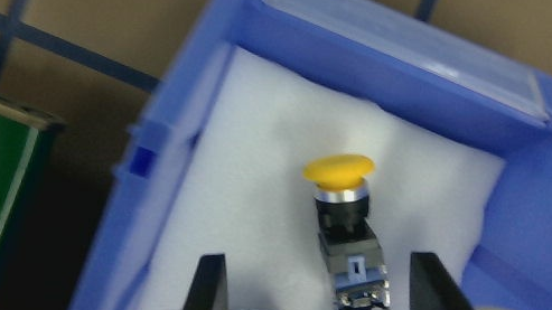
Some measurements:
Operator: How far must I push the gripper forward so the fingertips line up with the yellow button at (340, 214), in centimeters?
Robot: 10.9 centimeters
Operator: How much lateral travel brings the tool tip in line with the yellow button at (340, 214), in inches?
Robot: right by 0.8 inches
